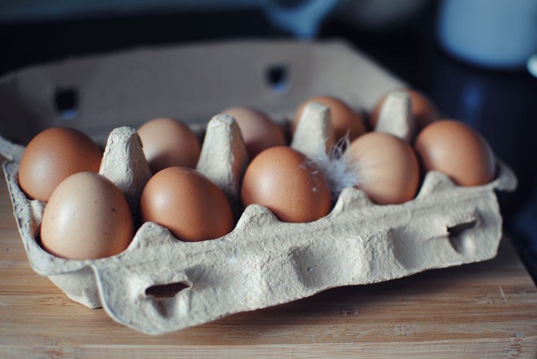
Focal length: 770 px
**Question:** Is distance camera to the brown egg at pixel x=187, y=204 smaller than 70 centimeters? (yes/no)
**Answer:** Yes.

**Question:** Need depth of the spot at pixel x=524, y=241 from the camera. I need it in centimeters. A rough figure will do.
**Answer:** 50 centimeters.

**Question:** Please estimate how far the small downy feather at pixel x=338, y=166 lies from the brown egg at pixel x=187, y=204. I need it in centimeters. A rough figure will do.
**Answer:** 9 centimeters.

